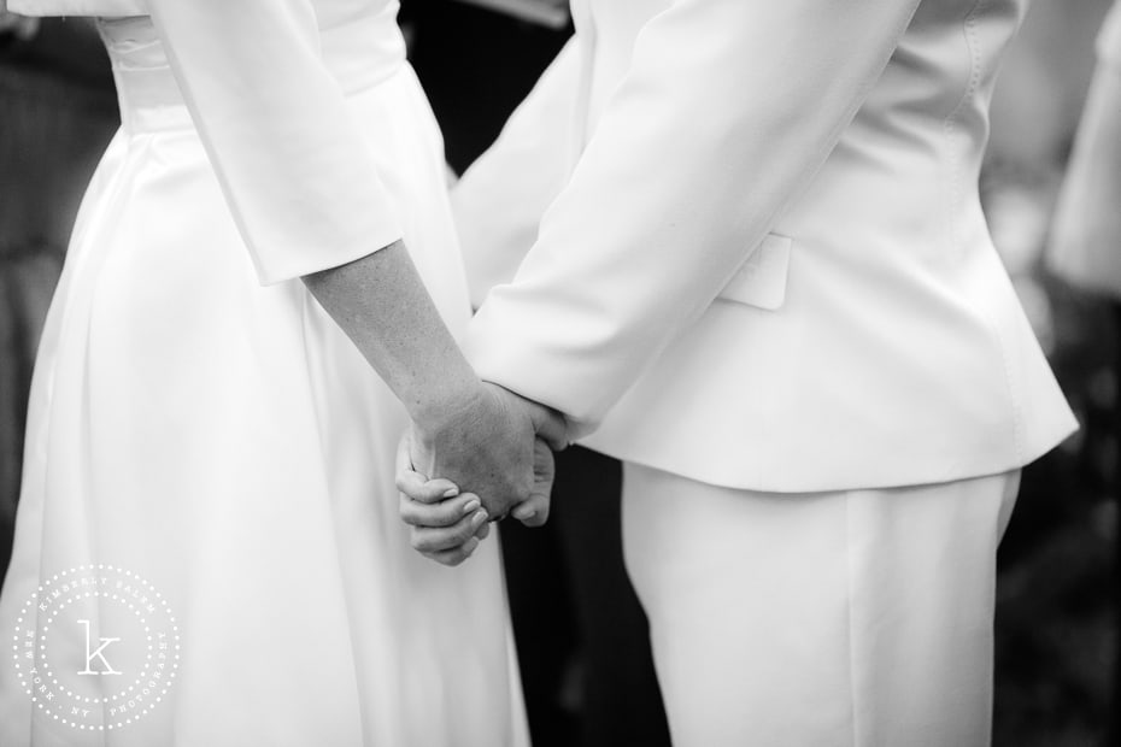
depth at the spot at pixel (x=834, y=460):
1.6m
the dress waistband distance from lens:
1.6m
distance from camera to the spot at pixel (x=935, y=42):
1.6m
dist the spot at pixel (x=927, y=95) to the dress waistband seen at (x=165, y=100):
0.7m
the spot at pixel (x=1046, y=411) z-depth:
1.7m
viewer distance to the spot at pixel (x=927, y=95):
1.6m
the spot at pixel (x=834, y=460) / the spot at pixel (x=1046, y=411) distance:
0.2m
